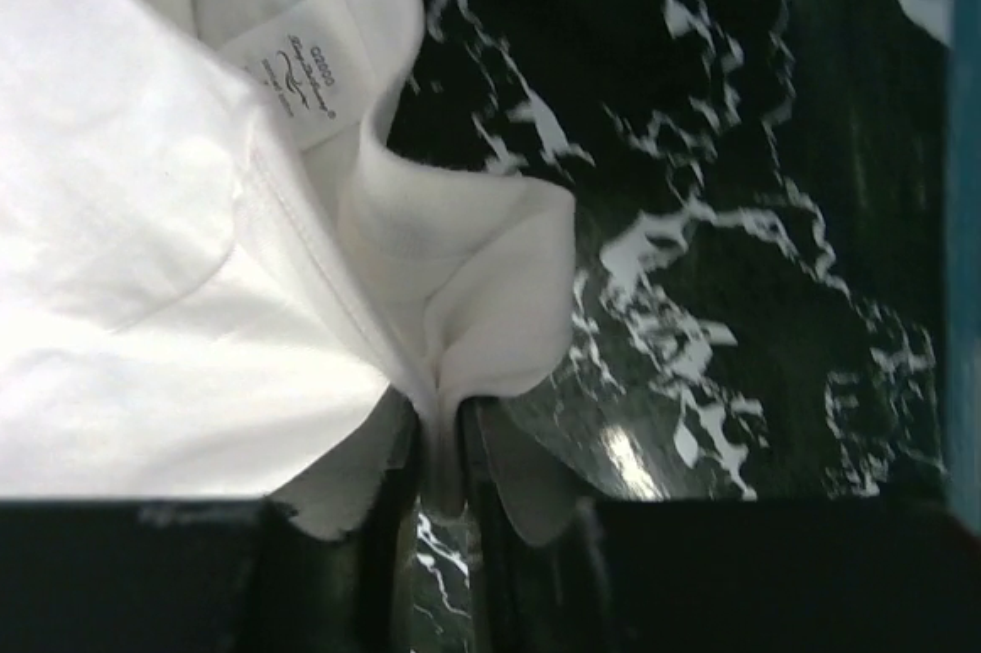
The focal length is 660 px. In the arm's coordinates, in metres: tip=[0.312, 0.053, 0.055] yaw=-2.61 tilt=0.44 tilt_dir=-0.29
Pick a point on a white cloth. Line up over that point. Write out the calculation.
White cloth: at (161, 301)
Going straight down, the gripper lands at: (490, 287)
Error right in the image ≈ -0.097 m
Error up in the image ≈ -0.010 m
Image right, in the arm's axes = (cos(yaw), sin(yaw)) = (cos(-2.61), sin(-2.61)) = (-0.862, -0.507)
Image up, in the arm's axes = (-sin(yaw), cos(yaw)) = (0.507, -0.862)
Move = error right * image right + error up * image up = -0.097 * (-0.862, -0.507) + (-0.010) * (0.507, -0.862) = (0.079, 0.058) m
Target = tip + move = (0.312, 0.053) + (0.079, 0.058) = (0.391, 0.111) m
Length of the move = sqrt(0.079^2 + 0.058^2) = 0.098 m
Lined up before moving (within 0.02 m)? 0.098 >= 0.02, so no
